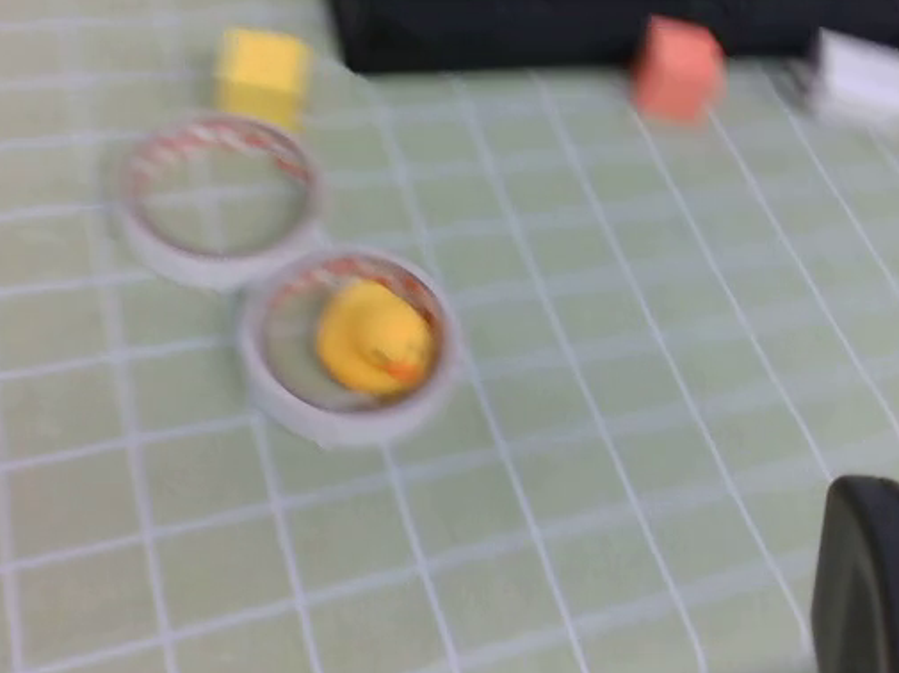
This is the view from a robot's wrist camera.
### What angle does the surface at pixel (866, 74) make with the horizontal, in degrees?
1

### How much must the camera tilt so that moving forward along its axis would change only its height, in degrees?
35

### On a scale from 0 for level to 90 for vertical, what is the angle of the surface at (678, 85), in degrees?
88

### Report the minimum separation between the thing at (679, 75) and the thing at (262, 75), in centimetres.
17.7

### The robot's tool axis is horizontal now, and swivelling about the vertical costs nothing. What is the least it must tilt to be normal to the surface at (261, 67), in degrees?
83

